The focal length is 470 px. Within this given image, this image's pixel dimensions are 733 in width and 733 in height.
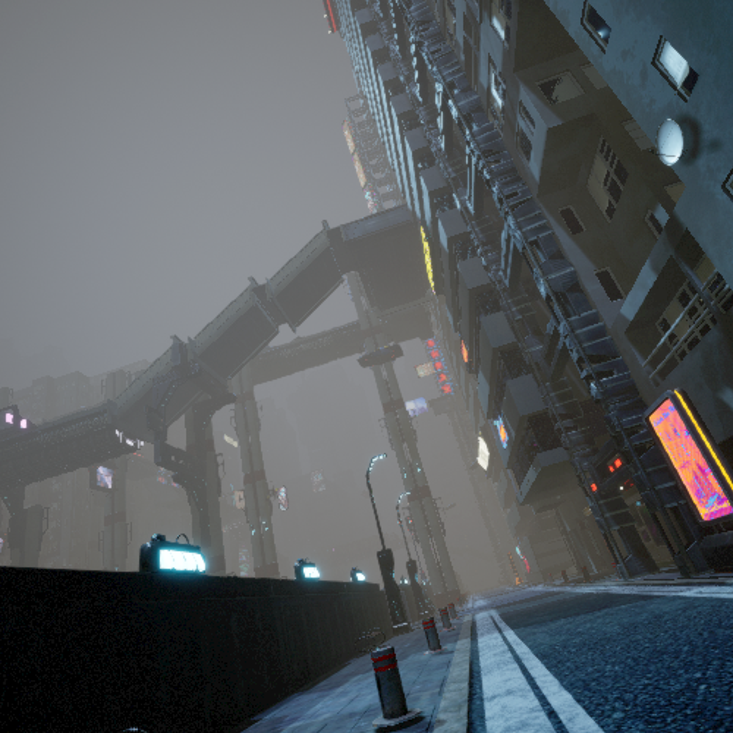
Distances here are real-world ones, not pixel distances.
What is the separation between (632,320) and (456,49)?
16.1 metres

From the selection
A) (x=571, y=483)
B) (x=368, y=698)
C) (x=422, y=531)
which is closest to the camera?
(x=368, y=698)

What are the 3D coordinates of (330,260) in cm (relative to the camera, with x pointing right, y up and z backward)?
(-284, 844, -3767)

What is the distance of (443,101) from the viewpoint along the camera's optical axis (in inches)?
772

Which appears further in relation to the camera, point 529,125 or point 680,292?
point 529,125

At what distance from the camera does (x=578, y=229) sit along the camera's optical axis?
17.0 m

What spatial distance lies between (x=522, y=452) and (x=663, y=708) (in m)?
18.6

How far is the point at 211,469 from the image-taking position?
36309 millimetres

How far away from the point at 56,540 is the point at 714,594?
84.9 m

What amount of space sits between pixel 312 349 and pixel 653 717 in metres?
52.4

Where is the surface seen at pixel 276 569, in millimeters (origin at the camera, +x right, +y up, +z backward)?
(-8257, -18693, -42625)

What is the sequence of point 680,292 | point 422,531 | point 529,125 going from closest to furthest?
point 680,292 → point 529,125 → point 422,531

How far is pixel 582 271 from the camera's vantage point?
1608 centimetres

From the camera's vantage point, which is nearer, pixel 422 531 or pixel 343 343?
pixel 422 531

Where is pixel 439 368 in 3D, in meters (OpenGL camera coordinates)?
(9.19, -0.34, -59.19)

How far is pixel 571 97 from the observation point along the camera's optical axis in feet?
51.5

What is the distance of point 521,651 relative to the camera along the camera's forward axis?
6340 mm

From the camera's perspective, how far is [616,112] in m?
14.8

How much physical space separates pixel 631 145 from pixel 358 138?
59388 mm

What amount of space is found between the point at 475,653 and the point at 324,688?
8.72 feet

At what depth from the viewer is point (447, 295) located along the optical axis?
2713 centimetres

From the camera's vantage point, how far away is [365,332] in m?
51.2

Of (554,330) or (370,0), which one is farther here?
(370,0)
